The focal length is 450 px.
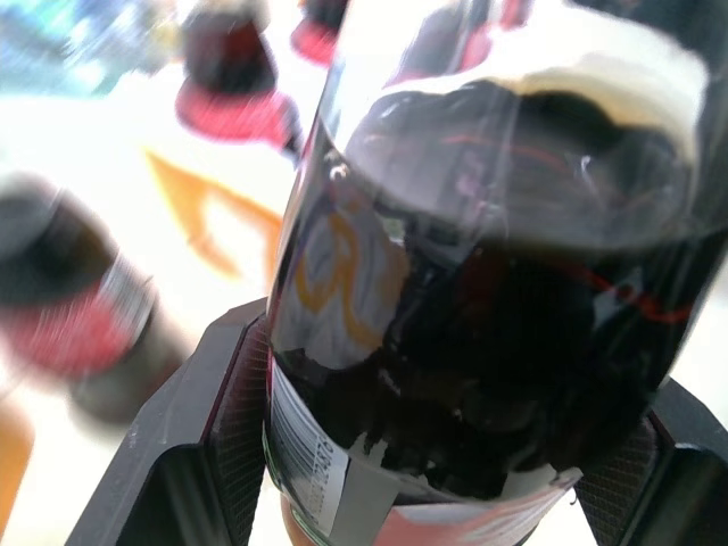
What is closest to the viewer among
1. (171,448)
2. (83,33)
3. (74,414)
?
(171,448)

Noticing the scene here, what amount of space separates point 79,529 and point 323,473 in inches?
1.16

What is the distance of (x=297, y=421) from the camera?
0.203 feet

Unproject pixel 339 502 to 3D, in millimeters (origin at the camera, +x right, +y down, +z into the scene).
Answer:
(-3, 32, 63)

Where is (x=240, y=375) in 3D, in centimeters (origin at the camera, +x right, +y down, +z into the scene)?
(-1.8, 1.5, 6.7)

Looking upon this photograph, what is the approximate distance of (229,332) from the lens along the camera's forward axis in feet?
0.240

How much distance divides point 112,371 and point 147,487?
13.8 cm

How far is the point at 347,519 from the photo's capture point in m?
0.065

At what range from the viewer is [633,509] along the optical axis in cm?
6.3

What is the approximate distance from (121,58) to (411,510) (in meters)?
0.434

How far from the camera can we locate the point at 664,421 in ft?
0.201

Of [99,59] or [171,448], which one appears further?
[99,59]

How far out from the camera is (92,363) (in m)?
0.162

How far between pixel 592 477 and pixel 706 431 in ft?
0.062

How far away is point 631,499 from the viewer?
63 mm

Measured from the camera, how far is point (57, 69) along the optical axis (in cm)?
36.0

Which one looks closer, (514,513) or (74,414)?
(514,513)

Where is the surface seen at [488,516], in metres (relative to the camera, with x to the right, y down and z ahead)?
(0.017, 0.034, 0.061)

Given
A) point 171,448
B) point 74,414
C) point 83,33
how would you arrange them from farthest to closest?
point 83,33 → point 74,414 → point 171,448

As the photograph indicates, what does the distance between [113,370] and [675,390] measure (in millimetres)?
180

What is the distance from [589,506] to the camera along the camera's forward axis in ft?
0.236
